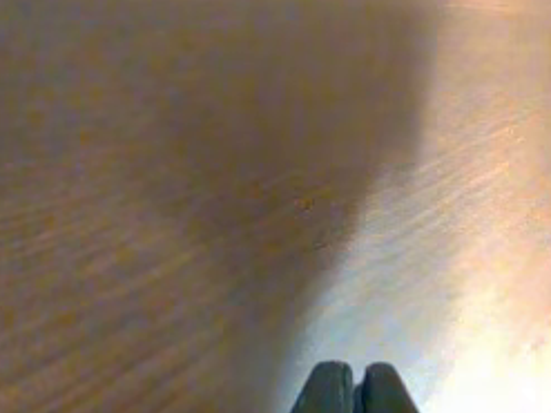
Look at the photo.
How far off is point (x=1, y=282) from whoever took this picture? Maybe 14.2 cm.
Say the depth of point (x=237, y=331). The camera is 20.9 cm from point (x=237, y=331).
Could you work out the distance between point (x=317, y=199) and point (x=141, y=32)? Looks like 9.5 cm.
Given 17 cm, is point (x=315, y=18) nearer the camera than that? Nope.
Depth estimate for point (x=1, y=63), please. Maybe 13.5 cm.
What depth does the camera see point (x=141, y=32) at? I'd estimate 16.3 cm.
